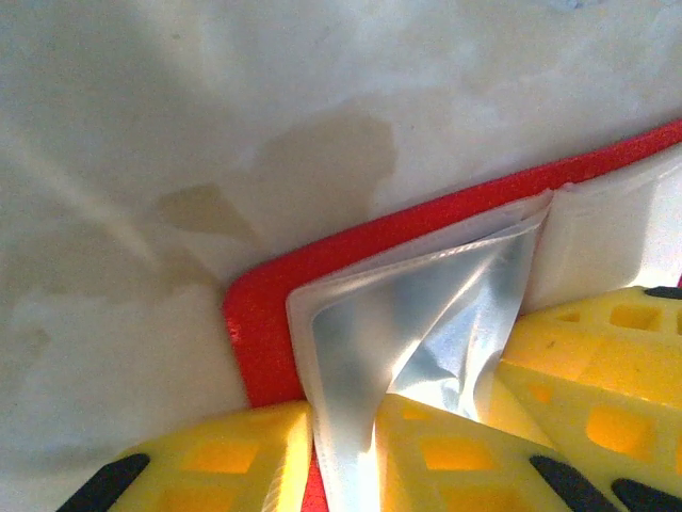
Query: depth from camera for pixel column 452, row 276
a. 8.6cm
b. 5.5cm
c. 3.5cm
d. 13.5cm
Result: a
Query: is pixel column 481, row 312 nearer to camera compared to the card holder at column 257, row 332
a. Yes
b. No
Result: b
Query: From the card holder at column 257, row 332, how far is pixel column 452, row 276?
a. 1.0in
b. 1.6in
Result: b
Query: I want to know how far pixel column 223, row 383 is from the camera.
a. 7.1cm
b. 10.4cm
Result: a
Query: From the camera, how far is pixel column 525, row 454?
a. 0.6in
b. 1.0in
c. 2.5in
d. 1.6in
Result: c
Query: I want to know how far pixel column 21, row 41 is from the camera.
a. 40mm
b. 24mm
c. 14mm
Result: a
